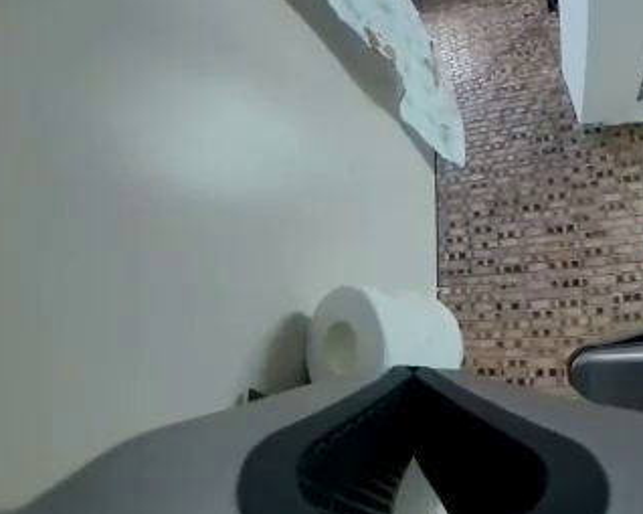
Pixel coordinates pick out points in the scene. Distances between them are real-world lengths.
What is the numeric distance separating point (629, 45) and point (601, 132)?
0.668 m

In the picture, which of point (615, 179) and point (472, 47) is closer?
point (615, 179)

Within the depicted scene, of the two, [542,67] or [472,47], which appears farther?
[472,47]

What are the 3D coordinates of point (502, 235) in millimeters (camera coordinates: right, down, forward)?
(1126, -116, 1680)

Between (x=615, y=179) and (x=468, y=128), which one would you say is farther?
(x=468, y=128)

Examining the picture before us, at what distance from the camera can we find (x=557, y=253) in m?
1.456

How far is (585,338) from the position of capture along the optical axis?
51.11 inches

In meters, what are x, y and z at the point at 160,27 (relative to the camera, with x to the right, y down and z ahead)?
(-0.130, -0.164, 0.189)

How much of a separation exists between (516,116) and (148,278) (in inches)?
91.73

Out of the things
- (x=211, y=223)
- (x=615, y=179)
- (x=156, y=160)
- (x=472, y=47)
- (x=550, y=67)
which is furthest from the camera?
(x=472, y=47)

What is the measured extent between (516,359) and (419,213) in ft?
5.061

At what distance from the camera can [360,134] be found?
0.401m

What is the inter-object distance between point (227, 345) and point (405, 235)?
0.346 metres

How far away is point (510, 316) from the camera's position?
1.589 m

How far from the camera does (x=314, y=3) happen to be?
1.041ft

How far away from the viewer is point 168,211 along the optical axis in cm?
20.7

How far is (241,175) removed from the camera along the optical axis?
25.4 cm

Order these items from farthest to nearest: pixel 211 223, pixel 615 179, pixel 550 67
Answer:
pixel 550 67 > pixel 615 179 > pixel 211 223

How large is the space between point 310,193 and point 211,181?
0.113 m

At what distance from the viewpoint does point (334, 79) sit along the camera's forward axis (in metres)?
0.356

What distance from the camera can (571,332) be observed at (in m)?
1.353

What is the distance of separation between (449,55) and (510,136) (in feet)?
3.409

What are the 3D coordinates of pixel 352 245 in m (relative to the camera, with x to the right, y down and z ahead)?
(0.038, -0.013, 0.374)
